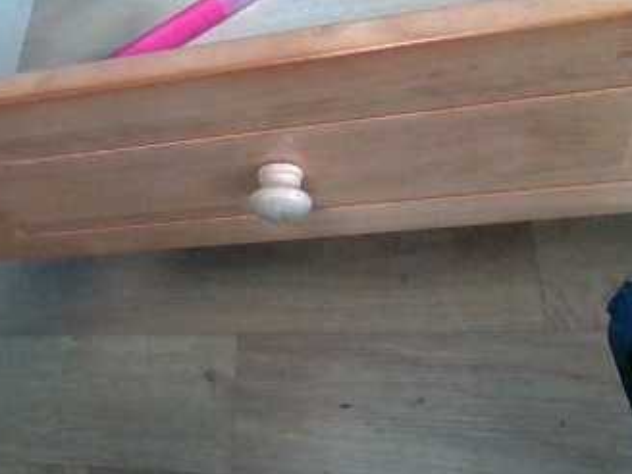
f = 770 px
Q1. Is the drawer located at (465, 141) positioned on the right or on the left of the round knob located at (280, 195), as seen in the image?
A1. right

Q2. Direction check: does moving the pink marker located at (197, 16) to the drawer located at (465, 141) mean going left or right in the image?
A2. right

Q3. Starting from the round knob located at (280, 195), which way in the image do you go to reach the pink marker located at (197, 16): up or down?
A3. up

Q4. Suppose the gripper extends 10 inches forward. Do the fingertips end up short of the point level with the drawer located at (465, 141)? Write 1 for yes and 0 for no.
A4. 0

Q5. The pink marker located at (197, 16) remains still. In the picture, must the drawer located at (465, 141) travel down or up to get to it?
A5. up

